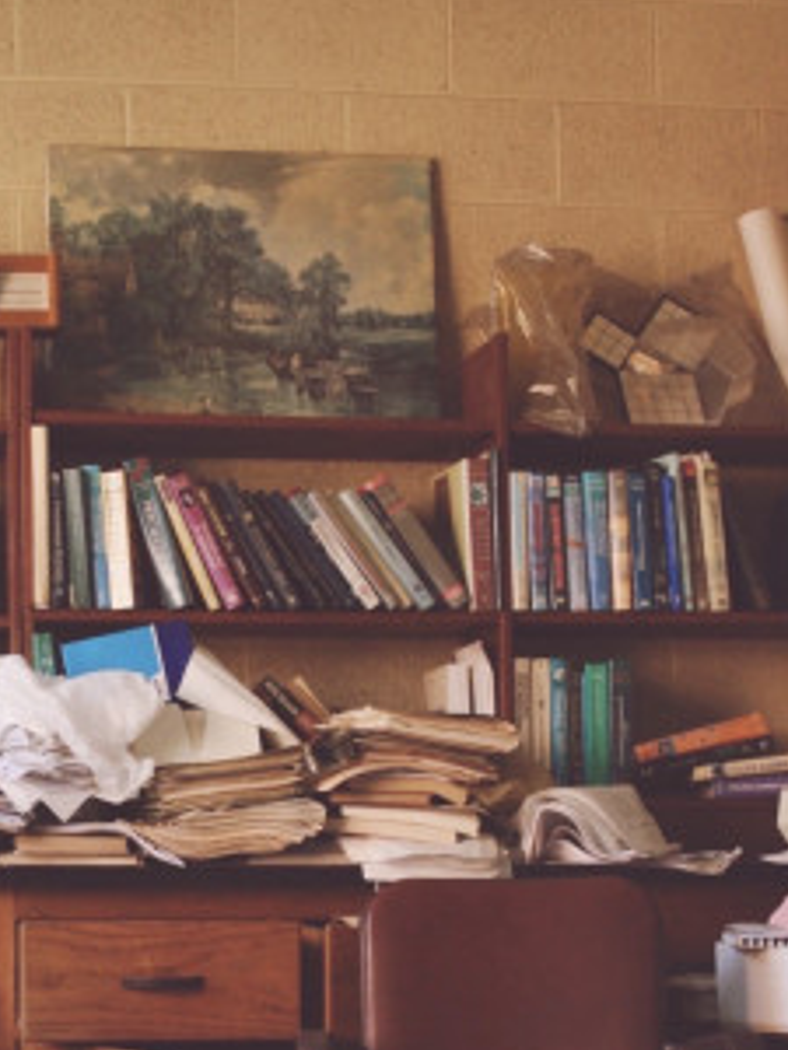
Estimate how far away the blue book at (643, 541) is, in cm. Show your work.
Opposite edges: (638, 471), (645, 609)
Physical span ≈ 25.0 cm
Span in the image = √((645 − 638)² + (609 − 471)²) = 138 px
Focal length ≈ 1870 px
Distance from the camera = focal length × physical span / span in the image = 1870 × 25.0 / 138 = 338.8 cm
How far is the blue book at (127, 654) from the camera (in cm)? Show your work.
Opposite edges: (62, 644), (187, 669)
Physical span ≈ 21.3 cm
Span in the image = √((187 − 62)² + (669 − 644)²) = 127 px
Distance from the camera = focal length × physical span / span in the image = 1870 × 21.3 / 127 = 313.6 cm
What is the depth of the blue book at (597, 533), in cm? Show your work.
Opposite edges: (593, 471), (599, 611)
Physical span ≈ 25.3 cm
Span in the image = √((599 − 593)² + (611 − 471)²) = 140 px
Distance from the camera = focal length × physical span / span in the image = 1870 × 25.3 / 140 = 337.9 cm
